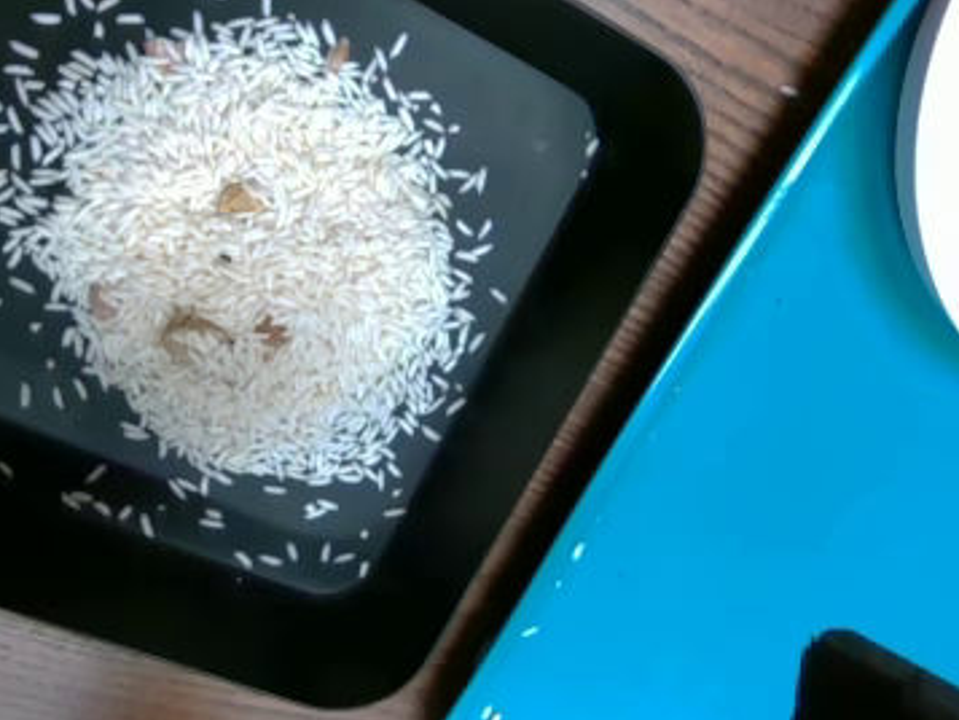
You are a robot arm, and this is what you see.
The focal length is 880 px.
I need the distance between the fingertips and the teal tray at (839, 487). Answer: 24.1 centimeters
